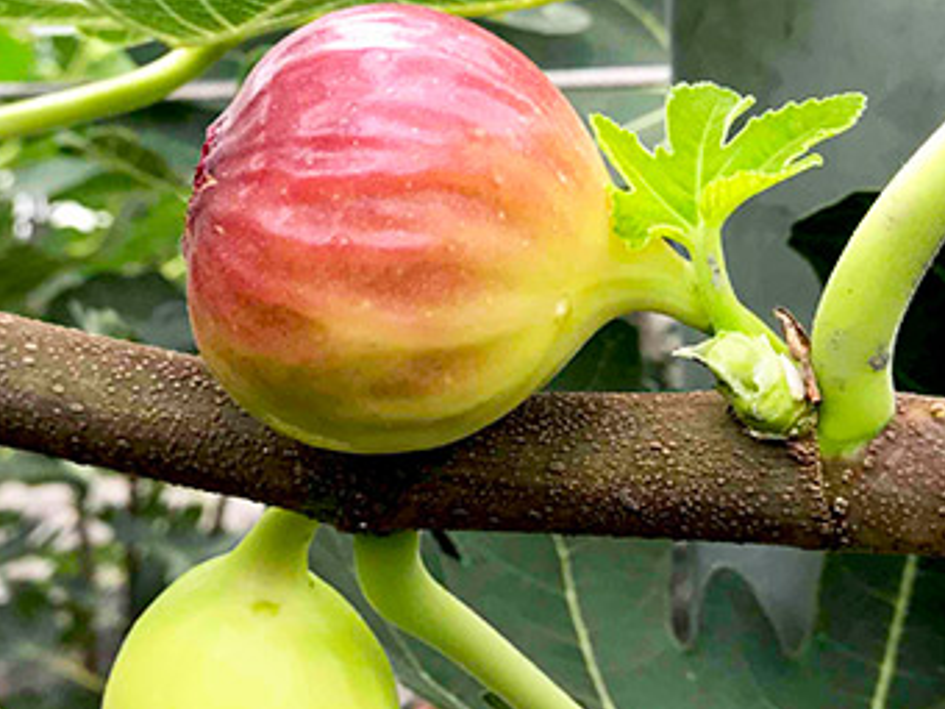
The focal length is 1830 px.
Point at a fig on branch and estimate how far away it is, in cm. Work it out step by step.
Position in the image: (407, 234)
Opposite edges: (184, 240), (668, 246)
Span in pixels = √((668 − 184)² + (246 − 240)²) = 484 px
Real span ≈ 5.0 cm
Depth = focal length × real span ÷ span in pixels = 1830 × 5.0 ÷ 484 = 18.9 cm
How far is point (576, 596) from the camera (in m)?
0.314
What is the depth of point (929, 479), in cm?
19.9
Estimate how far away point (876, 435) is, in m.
0.201
